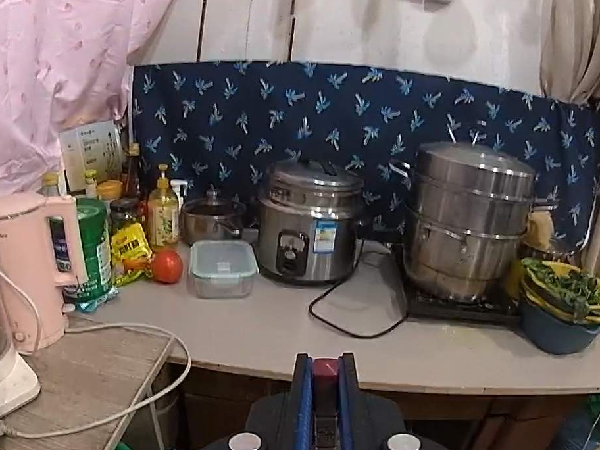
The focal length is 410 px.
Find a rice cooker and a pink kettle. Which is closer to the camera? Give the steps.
Rice cooker: at (310, 227), depth ≈ 88.5 cm
Pink kettle: at (27, 260), depth ≈ 51.2 cm
Depths: 51.2 < 88.5
Closer: pink kettle
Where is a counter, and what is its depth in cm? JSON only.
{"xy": [389, 352], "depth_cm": 75.1}
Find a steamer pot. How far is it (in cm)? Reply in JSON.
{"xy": [474, 220], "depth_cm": 78.5}
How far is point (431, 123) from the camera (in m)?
1.06
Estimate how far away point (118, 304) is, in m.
0.78
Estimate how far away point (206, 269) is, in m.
0.84
